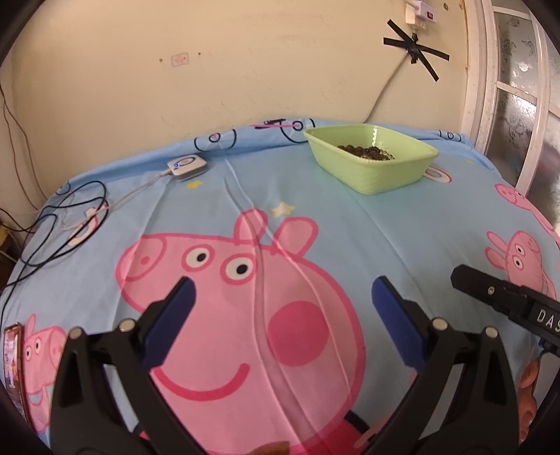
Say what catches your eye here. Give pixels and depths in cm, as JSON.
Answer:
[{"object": "bed", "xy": [314, 217], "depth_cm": 22.8}]

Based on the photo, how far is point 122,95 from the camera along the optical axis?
0.940 ft

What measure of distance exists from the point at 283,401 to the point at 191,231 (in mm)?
187

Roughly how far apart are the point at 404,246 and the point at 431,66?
1.682 feet

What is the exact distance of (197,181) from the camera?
0.314m

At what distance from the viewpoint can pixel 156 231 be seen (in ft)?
0.735

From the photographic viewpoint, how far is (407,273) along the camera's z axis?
162mm

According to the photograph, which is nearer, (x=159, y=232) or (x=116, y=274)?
(x=116, y=274)

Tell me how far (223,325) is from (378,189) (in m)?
0.230

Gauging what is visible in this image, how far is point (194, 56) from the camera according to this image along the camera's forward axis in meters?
0.286

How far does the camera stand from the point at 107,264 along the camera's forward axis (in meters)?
0.183

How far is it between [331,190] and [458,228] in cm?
17.2

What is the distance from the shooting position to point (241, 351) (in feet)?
0.406

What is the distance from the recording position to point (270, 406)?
9.3 cm

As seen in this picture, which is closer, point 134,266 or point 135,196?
point 134,266

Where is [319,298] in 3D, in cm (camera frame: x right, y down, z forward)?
(2.7, 5.7, 15.4)

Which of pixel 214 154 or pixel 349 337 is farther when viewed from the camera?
pixel 214 154

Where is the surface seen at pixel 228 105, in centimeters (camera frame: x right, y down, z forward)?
(-10.4, -22.5, 36.2)
